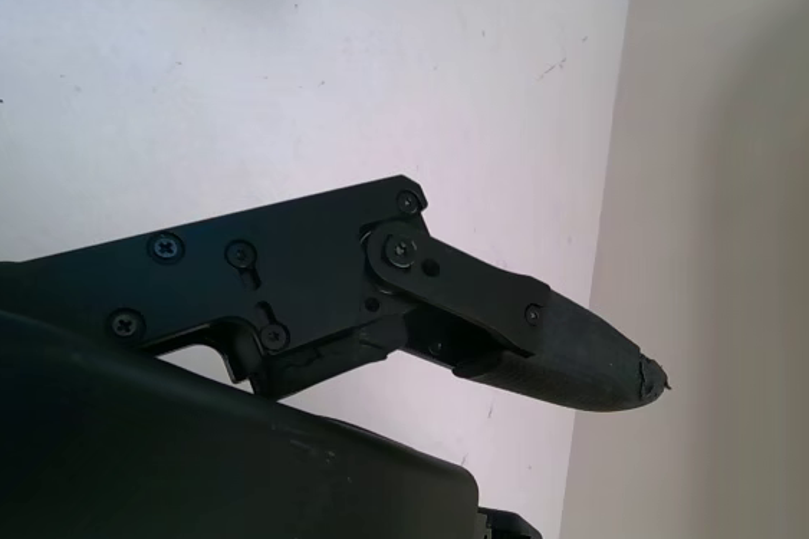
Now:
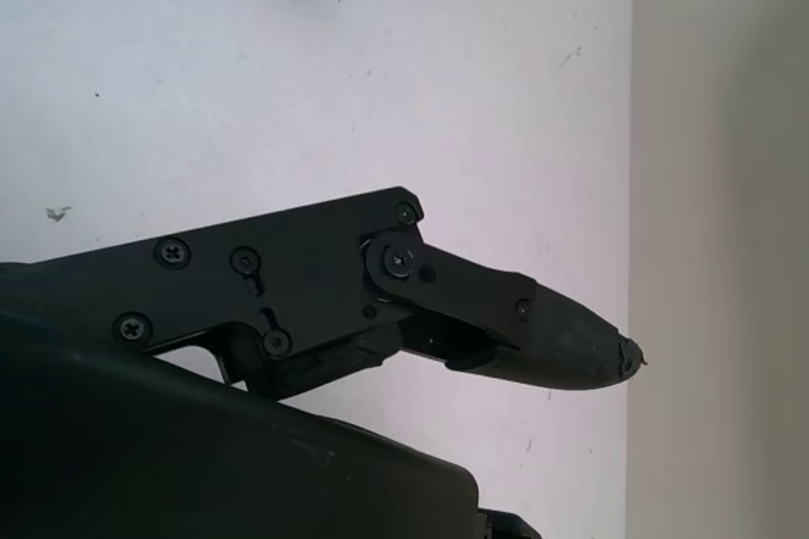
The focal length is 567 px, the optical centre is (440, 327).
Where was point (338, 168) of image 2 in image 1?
[275, 172]
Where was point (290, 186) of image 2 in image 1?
[220, 191]
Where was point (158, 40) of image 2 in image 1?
[78, 39]
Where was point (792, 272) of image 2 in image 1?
[739, 289]
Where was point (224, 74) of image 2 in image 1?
[153, 74]
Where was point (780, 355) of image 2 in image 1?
[718, 369]
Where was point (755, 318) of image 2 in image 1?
[699, 330]
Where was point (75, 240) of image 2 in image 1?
out of view
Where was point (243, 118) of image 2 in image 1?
[171, 121]
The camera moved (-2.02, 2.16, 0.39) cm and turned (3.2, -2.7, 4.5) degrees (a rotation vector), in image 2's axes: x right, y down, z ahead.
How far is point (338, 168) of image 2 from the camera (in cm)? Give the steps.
Match in image 1: (275, 172)
Lens distortion: small
Without the rotation = (275, 172) rotated by (-3.2, 2.7, -4.5) degrees = (295, 219)
Parallax in y = 219 - 168 = 51 px
Pixels from centre = 219 - 327 = -108 px
Depth = (focal length · move down - pixels from centre · move ahead) / parallax = (567 · 2.16 - (-108) · 0.39) / 51 = (1224.72 - (-42.12)) / 51 = 1266.84 / 51 = 24.8 cm
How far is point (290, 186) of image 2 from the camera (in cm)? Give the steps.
Match in image 1: (220, 191)
Lens distortion: small
Without the rotation = (220, 191) rotated by (-3.2, 2.7, -4.5) degrees = (244, 242)
Parallax in y = 242 - 186 = 56 px
Pixels from centre = 242 - 327 = -85 px
Depth = (focal length · move down - pixels from centre · move ahead) / parallax = (567 · 2.16 - (-85) · 0.39) / 56 = (1224.72 - (-33.15)) / 56 = 1257.87 / 56 = 22.5 cm
